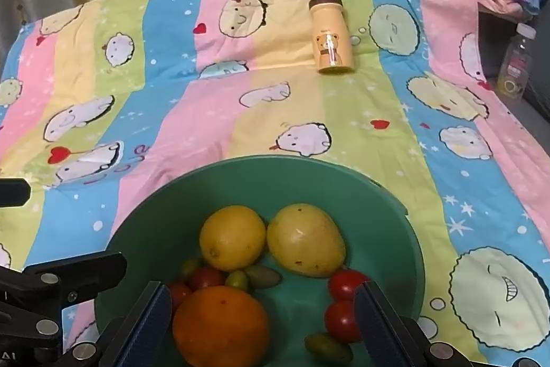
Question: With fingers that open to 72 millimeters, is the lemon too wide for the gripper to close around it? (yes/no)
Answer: No.

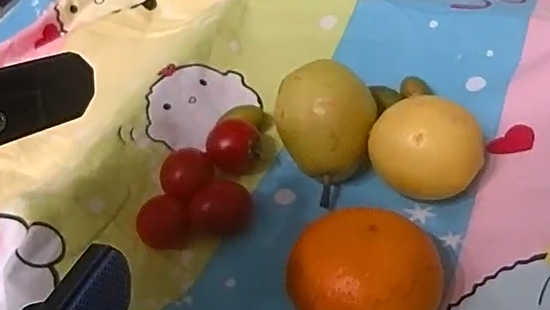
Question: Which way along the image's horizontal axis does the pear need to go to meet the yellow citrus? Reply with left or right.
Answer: Right.

